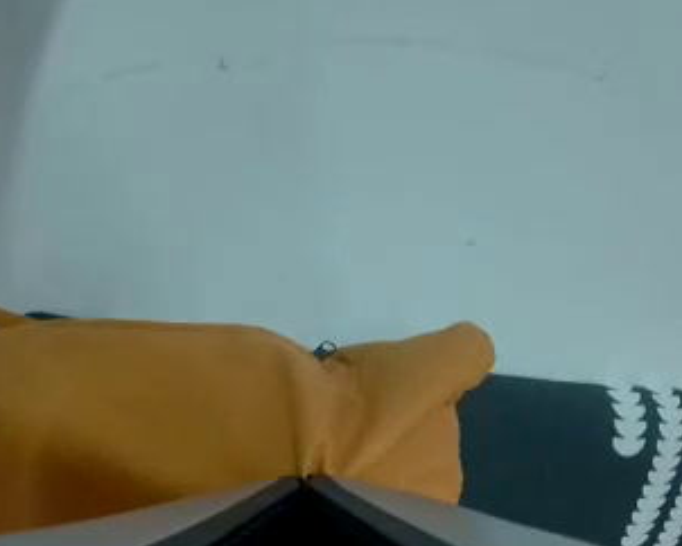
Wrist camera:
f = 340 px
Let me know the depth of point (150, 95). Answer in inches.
About 11 inches.
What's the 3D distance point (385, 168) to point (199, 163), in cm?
About 17 centimetres.
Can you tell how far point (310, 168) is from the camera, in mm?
About 293 millimetres.
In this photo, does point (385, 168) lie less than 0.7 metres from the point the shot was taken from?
Yes.
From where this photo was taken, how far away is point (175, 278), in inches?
About 13 inches.
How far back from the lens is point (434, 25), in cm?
About 25 centimetres.
